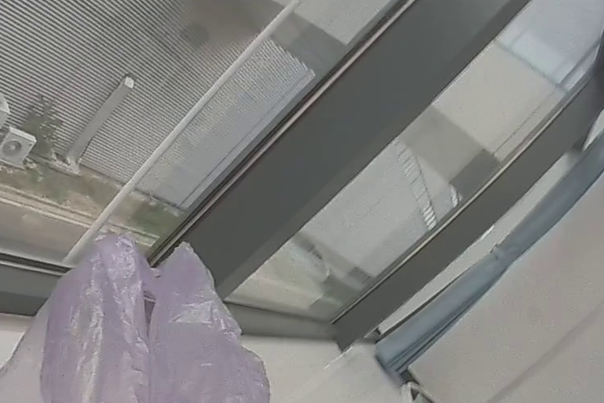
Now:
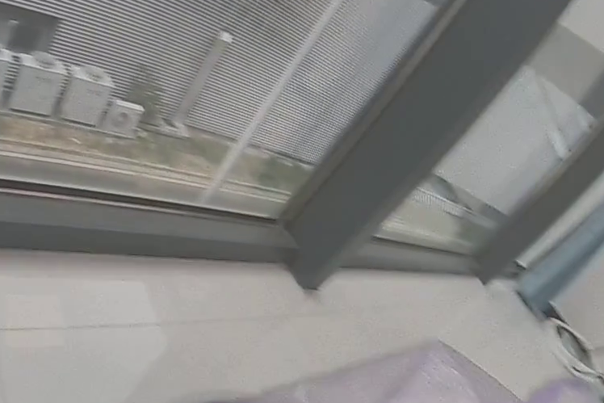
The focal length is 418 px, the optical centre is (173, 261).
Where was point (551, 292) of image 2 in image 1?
[409, 358]
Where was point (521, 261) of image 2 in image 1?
[381, 327]
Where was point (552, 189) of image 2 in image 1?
[411, 265]
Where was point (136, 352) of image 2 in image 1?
out of view
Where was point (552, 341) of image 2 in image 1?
out of view
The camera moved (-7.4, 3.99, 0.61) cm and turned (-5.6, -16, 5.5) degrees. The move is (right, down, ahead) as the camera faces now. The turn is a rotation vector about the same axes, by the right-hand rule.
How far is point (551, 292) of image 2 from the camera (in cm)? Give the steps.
Match in image 1: (409, 358)
Lens distortion: too large to triangulate
Estimated depth ≈ 183.0 cm
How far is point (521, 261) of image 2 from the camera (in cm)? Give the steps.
Match in image 1: (381, 327)
Lens distortion: too large to triangulate
Estimated depth ≈ 199.4 cm
